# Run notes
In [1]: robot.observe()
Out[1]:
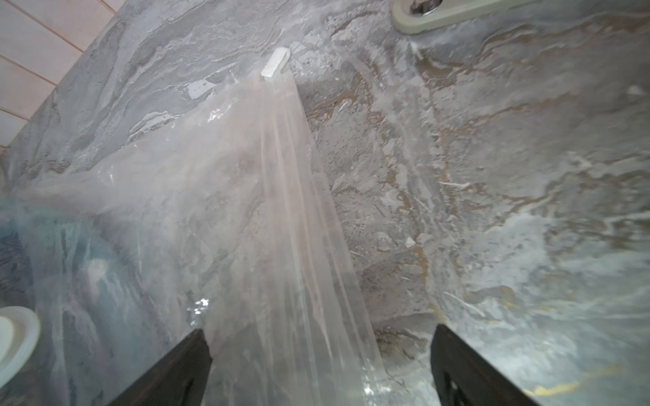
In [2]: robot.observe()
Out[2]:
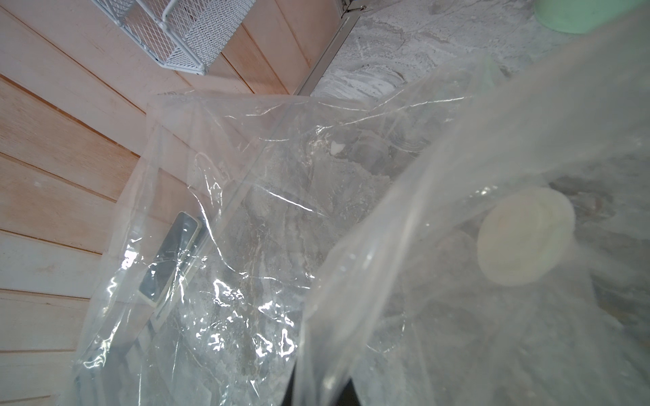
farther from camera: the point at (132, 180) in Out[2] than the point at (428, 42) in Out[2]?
Yes
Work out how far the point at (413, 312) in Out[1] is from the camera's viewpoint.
Around 5.5 inches
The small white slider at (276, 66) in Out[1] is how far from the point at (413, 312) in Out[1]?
Around 8.1 inches
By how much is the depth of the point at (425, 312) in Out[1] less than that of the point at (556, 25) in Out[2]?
2.4 inches
